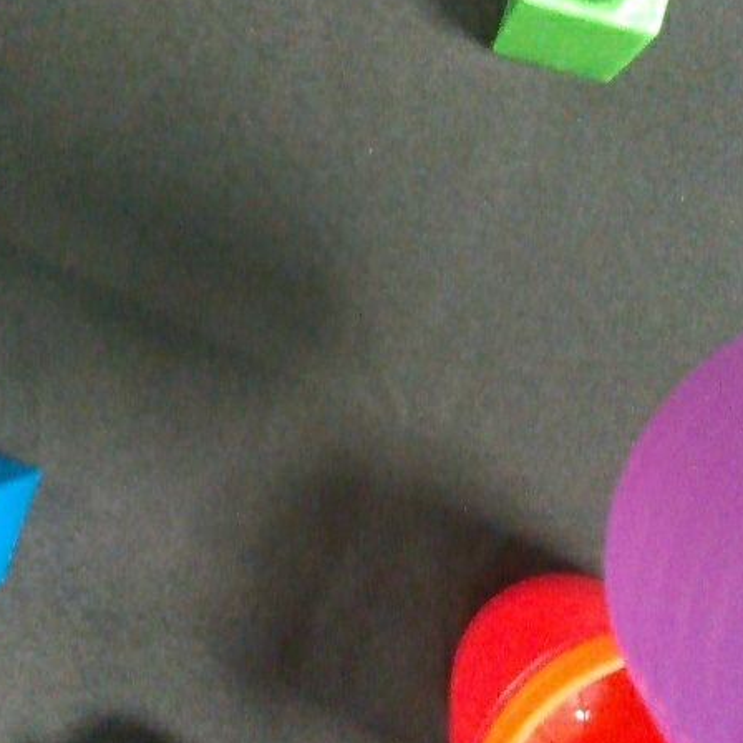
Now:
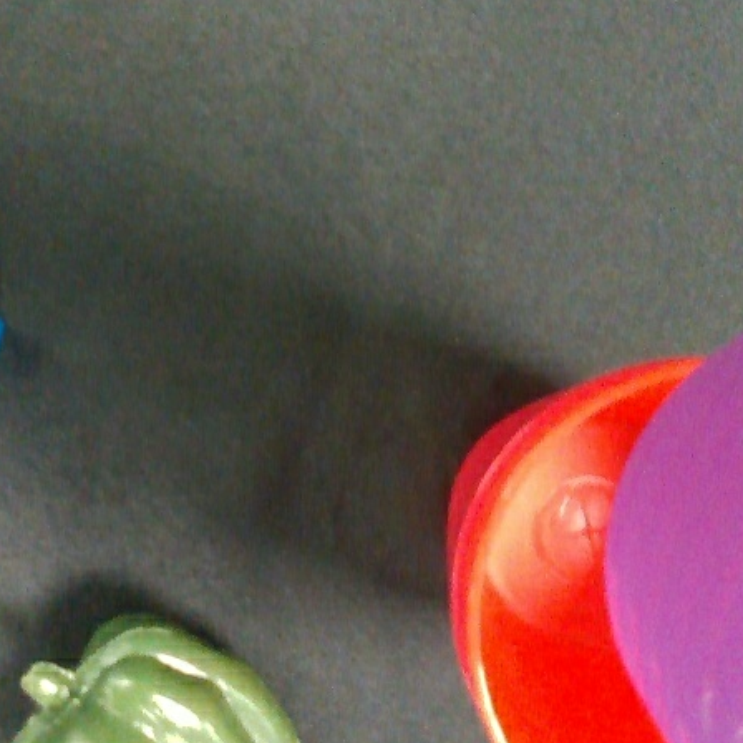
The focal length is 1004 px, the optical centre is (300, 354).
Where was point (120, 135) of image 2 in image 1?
[158, 301]
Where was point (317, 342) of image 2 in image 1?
[333, 503]
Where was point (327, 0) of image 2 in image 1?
[356, 186]
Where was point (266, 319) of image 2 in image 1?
[286, 479]
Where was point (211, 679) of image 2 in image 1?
out of view
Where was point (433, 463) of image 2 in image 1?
[438, 623]
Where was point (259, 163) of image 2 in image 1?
[286, 333]
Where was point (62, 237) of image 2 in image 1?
[99, 395]
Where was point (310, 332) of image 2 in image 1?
[327, 493]
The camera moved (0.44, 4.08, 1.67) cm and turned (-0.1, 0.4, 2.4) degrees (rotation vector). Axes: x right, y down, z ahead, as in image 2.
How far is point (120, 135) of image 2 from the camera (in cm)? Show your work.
Match in image 1: (158, 301)
Lens distortion: small
With the camera's turn undone = (158, 301) rotated by (0.1, -0.4, -2.4) degrees = (149, 305)
Parallax in y = 305 - 135 = 170 px
Pixels from centre = 305 - 354 = -49 px
Depth = (focal length * move down - pixels from centre * move ahead) / parallax = (1004 * 4.08 - (-49) * 1.67) / 170 = (4096.32 - (-81.83)) / 170 = 4178.15 / 170 = 24.6 cm
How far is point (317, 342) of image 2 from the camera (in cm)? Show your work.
Match in image 1: (333, 503)
Lens distortion: small
With the camera's turn undone = (333, 503) rotated by (0.1, -0.4, -2.4) degrees = (332, 500)
Parallax in y = 500 - 342 = 158 px
Pixels from centre = 500 - 354 = 146 px
Depth = (focal length * move down - pixels from centre * move ahead) / parallax = (1004 * 4.08 - 146 * 1.67) / 158 = (4096.32 - 243.82) / 158 = 3852.5 / 158 = 24.4 cm
